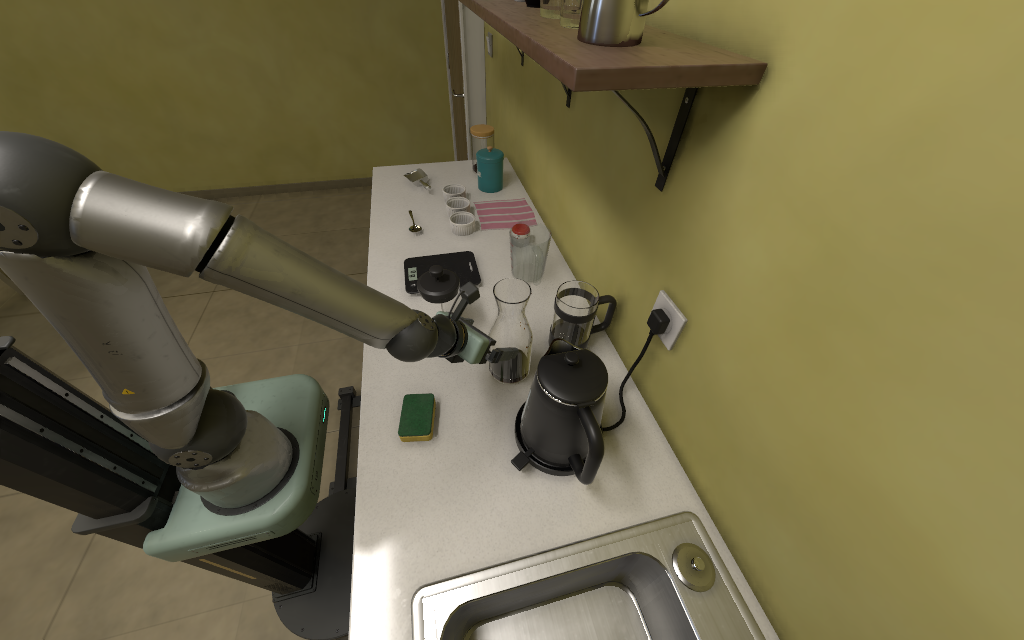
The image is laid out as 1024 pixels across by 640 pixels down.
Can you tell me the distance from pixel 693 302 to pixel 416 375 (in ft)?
1.98

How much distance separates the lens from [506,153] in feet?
5.70

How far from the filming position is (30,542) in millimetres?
1364

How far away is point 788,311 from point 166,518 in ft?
3.35

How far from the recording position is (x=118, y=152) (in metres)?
2.80

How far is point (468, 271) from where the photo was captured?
3.583 feet

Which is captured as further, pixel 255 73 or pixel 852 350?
pixel 255 73

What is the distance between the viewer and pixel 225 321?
2.17 metres

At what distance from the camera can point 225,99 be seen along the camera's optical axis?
272.7cm

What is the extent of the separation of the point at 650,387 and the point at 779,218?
44.2 centimetres

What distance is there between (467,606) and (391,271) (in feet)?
2.84

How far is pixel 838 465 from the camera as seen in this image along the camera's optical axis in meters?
0.41

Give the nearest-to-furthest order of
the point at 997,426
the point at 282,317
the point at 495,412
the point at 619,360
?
the point at 997,426 < the point at 495,412 < the point at 619,360 < the point at 282,317

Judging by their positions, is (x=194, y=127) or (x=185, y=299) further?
(x=194, y=127)

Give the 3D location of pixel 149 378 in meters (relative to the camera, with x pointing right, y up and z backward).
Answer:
(-0.428, -0.069, -0.424)

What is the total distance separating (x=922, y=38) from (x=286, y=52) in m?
3.51

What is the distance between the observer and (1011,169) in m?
0.26

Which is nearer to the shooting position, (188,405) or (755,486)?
(188,405)

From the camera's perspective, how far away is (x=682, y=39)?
1.692 feet

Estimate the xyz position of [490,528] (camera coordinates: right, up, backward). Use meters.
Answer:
(-0.038, -0.364, -0.628)

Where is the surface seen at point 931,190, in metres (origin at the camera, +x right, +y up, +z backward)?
(0.353, 0.109, -0.302)

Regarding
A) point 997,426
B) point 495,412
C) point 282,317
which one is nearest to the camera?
point 997,426

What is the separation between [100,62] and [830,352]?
414.6cm
